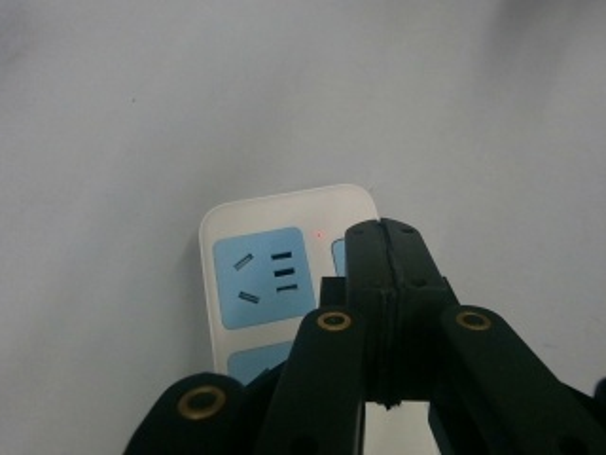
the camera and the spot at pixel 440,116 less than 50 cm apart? yes
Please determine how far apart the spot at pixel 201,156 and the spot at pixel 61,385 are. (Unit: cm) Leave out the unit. 11.4
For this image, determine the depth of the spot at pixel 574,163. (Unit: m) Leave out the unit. 0.198
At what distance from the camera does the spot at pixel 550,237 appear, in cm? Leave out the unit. 18.8
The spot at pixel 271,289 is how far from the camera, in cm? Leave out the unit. 15.6
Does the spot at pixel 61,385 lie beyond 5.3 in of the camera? yes
